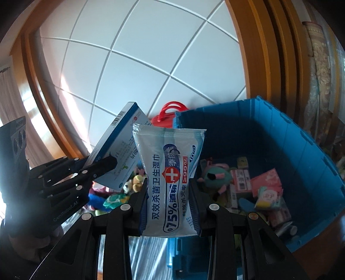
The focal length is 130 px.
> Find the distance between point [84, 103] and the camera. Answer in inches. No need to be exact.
roughly 34 inches
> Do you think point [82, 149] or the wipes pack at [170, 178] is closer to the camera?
the wipes pack at [170, 178]
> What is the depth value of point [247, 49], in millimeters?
roughly 452 millimeters
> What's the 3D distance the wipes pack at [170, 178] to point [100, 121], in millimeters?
roughly 1034 millimeters
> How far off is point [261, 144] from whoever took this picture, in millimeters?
roughly 522 millimeters
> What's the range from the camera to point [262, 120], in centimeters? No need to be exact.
roughly 48 centimeters
